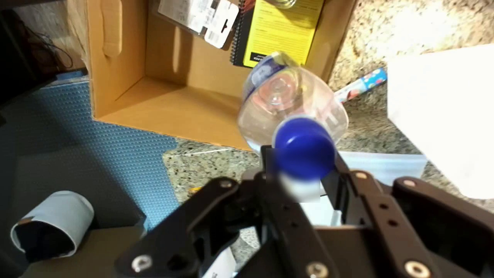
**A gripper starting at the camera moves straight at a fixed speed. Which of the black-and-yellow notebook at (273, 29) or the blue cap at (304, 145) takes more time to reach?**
the black-and-yellow notebook

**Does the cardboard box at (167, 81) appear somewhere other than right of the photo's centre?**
yes

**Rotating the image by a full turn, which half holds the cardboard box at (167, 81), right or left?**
left

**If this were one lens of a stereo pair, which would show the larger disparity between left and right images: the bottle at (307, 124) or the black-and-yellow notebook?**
the bottle

